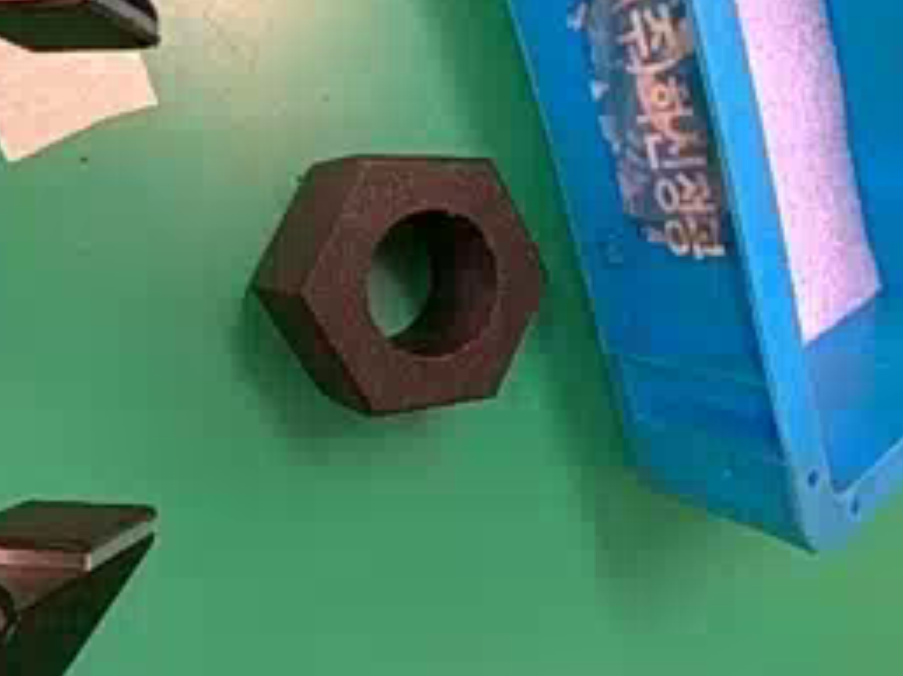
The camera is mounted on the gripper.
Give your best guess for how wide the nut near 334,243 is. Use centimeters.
10 cm
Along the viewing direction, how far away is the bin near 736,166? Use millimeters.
256 mm
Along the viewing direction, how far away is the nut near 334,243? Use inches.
9 in
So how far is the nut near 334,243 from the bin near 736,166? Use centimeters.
14 cm
